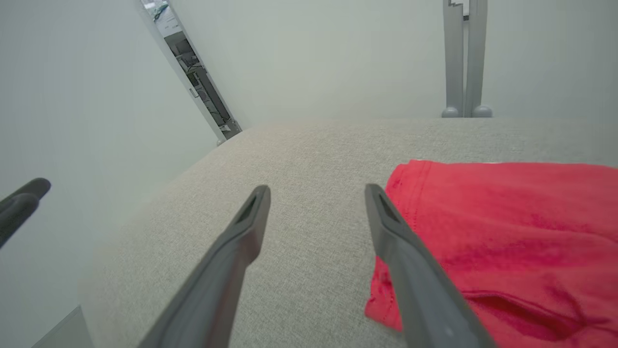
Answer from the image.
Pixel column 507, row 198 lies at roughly 14.7 cm from the camera.
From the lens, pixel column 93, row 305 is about 31.8 cm away.
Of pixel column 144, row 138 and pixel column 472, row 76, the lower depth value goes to pixel column 472, row 76.
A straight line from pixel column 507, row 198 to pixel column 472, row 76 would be 52.0 cm long.
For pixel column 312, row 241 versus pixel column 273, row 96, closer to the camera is pixel column 312, row 241.
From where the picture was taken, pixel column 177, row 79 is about 86.0 cm away.
